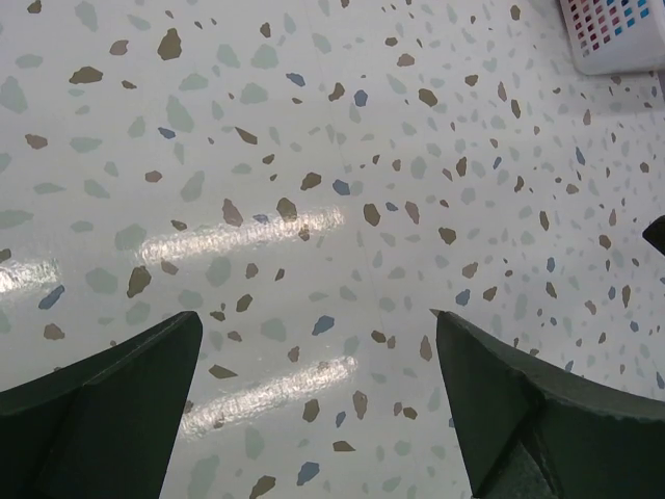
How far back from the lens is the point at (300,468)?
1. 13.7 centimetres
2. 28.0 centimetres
2.
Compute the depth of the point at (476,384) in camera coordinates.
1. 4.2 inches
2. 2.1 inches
1.
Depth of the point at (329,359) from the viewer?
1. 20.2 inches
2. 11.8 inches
2.
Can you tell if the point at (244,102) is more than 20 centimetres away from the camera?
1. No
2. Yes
2.
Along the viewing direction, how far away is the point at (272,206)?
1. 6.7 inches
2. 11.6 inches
2.
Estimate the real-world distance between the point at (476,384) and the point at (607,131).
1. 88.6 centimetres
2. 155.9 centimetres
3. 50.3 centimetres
3.
